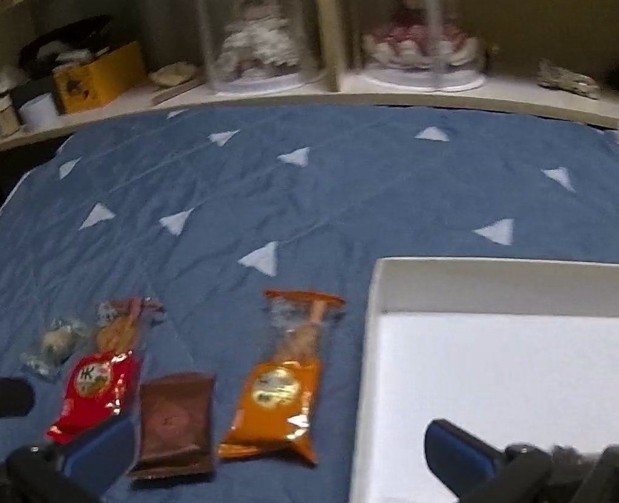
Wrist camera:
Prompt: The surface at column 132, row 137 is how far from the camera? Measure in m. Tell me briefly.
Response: Around 0.596 meters.

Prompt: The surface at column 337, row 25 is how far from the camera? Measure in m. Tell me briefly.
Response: Around 0.570 meters.

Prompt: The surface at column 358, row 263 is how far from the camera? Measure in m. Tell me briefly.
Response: Around 0.383 meters.

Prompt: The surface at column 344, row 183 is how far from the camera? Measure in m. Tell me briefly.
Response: Around 0.464 meters.

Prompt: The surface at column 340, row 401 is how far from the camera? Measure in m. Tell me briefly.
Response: Around 0.292 meters.

